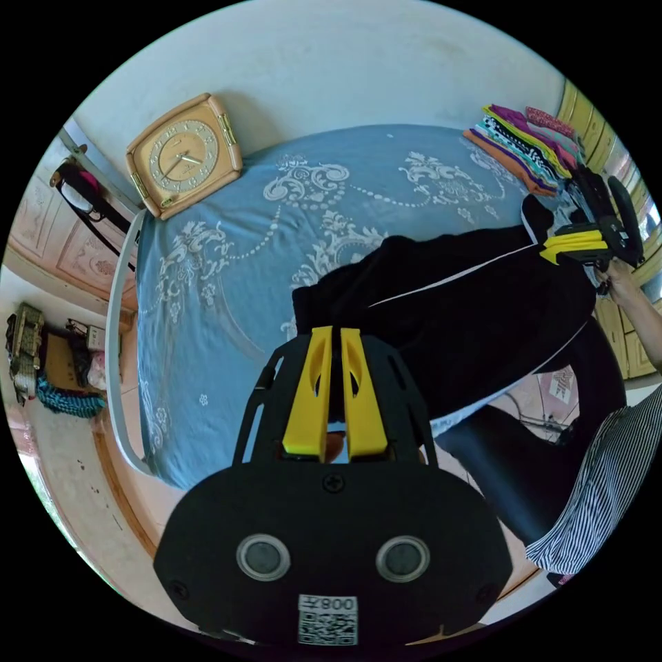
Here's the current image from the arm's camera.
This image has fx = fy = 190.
Give an estimate of the distance between point <221, 293> and point <317, 267>. In centimetres, please. Format: JSON
Answer: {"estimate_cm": 36.5}
Say the depth of point <317, 267>. In centimetres, please. Format: JSON
Answer: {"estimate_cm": 61.0}
the depth at point <250, 332>? In centimetres, please. Format: JSON
Answer: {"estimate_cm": 58.7}
